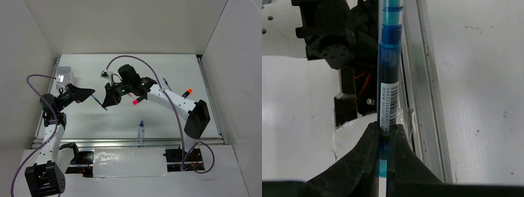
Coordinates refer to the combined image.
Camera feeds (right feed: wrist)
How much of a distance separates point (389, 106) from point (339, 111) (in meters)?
0.405

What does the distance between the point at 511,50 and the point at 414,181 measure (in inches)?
12.92

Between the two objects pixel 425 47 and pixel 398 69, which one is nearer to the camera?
pixel 398 69

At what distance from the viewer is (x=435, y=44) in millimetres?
428

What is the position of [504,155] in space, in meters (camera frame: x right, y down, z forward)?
(0.134, 0.069, 0.348)

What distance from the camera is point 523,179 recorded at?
332 millimetres

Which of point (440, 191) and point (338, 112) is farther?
point (338, 112)

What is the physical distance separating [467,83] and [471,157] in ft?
0.320

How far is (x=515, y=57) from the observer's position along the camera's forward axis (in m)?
0.357

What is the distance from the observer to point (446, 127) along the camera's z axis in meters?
0.399

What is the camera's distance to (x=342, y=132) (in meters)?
0.506

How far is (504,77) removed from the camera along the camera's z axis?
0.361 meters

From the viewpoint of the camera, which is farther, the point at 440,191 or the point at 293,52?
the point at 293,52

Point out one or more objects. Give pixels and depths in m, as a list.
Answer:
- thin blue pen (388,72): 0.121 m

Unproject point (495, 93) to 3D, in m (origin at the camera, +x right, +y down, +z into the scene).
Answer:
(0.130, -0.006, 0.365)

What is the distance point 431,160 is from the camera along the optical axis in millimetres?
407

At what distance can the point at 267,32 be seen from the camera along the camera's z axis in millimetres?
351

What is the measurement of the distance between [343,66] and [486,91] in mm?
203
